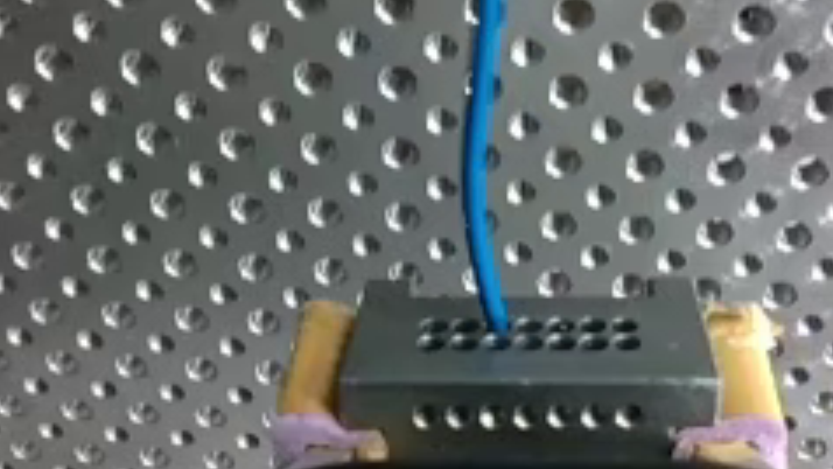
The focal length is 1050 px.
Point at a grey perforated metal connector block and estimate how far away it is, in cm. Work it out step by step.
Location: (579, 386)
Edges: (344, 369), (712, 369)
Apparent size = 712 - 344 = 368 px
Real size ≈ 3.8 cm
Distance from the camera = focal length × real size / apparent size = 1050 × 3.8 / 368 = 10.8 cm
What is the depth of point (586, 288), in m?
0.280
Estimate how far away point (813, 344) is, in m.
0.287
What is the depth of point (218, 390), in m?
0.306
